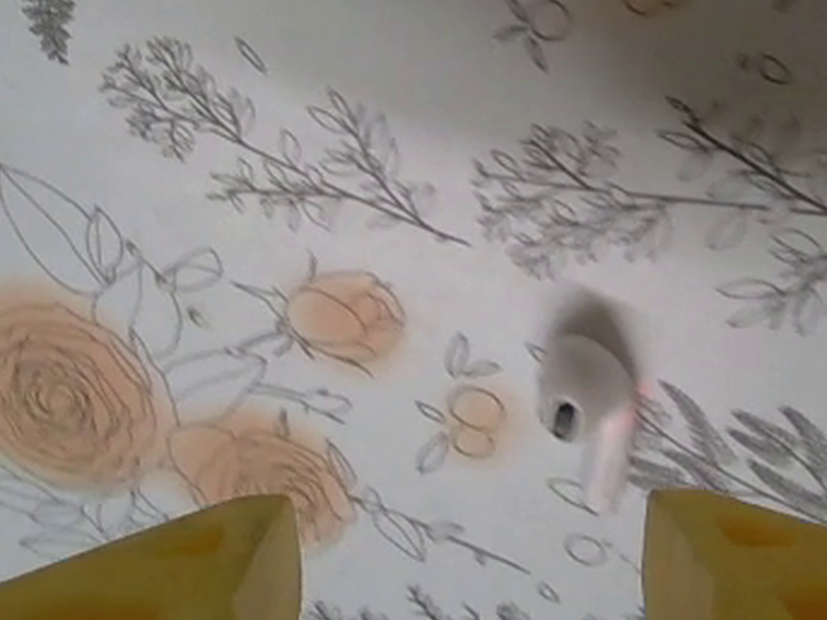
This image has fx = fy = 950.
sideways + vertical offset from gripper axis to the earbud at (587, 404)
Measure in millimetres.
18 mm to the right; 20 mm down.

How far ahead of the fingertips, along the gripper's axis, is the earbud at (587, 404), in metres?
0.05 m.

